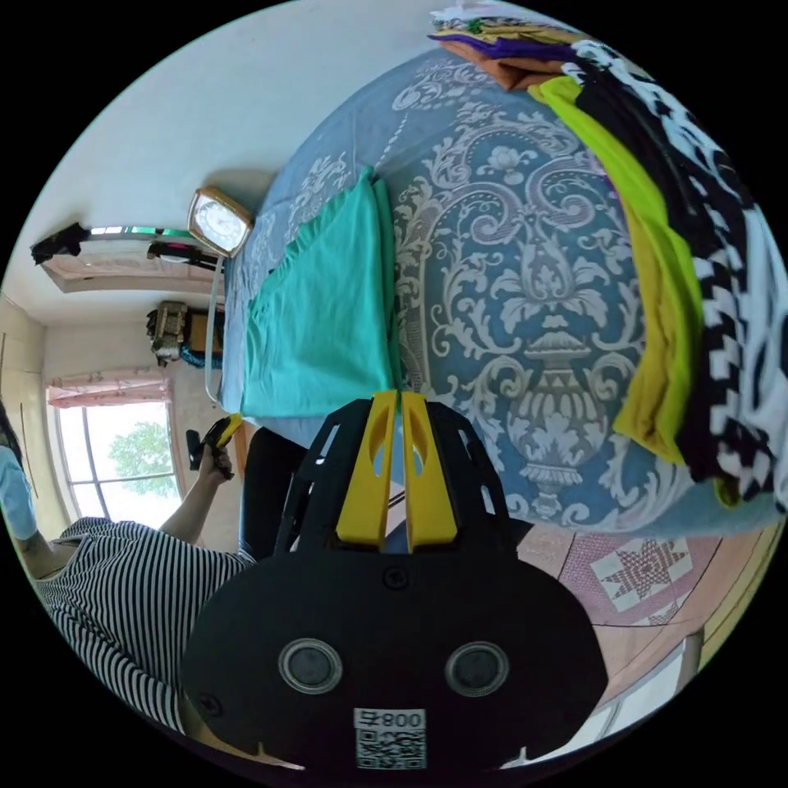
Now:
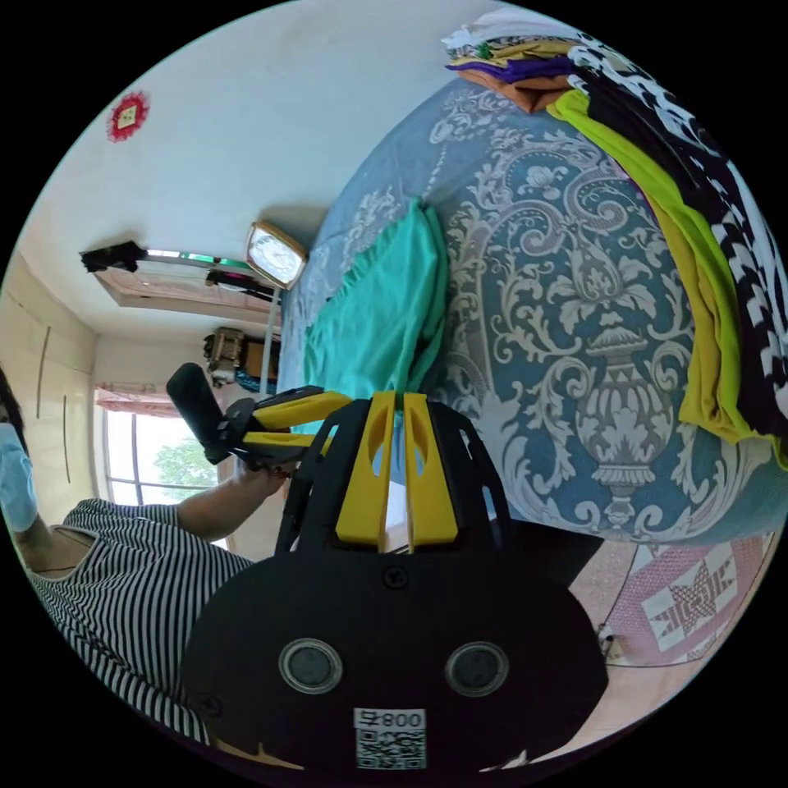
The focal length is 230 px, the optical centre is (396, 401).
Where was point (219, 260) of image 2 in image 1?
[162, 231]
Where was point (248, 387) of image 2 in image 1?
[193, 363]
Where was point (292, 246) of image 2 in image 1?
[238, 212]
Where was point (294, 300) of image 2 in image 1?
[237, 269]
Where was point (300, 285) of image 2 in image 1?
[244, 253]
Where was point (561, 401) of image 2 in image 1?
[494, 400]
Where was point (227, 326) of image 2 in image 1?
[170, 299]
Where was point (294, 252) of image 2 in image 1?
[239, 218]
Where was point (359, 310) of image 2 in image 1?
[301, 286]
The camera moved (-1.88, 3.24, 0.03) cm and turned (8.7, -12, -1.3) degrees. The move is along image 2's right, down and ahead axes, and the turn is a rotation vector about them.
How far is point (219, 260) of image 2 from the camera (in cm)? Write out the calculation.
In image 1: (162, 231)
Lens distortion: too large to triangulate
Depth by eye ≈ 133.7 cm
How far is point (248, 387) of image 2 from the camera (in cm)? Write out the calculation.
In image 1: (193, 363)
Lens distortion: too large to triangulate
Depth by eye ≈ 332.2 cm
